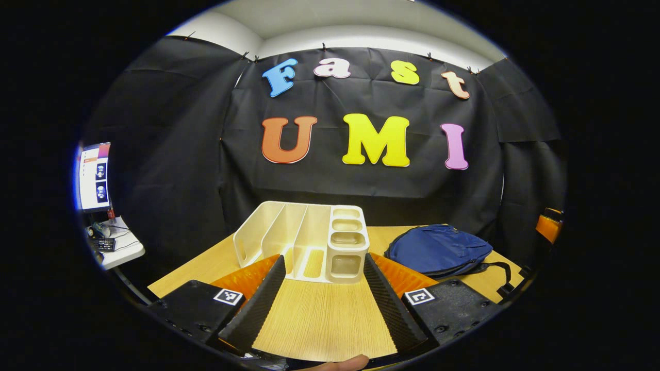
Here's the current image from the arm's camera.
1. Which is further off, the surface at x=390, y=145 or the white bookshelf at x=289, y=232?
The surface at x=390, y=145
2. Depth of the surface at x=302, y=81 from the viewer? Round it.
~77 cm
3. What's the distance between the white bookshelf at x=289, y=232 and the surface at x=312, y=68? Round it.
~104 cm
4. What's the camera's distance to the surface at x=380, y=128? Round it.
~76 cm
5. how far away is the surface at x=312, y=68 from the camera in this shot
Round it.
~75 cm
6. Which of the surface at x=202, y=266 and the surface at x=310, y=113 is at the greater distance from the camera?
The surface at x=310, y=113
7. How far is the surface at x=390, y=145 from the surface at x=280, y=70? Round it.
~88 cm
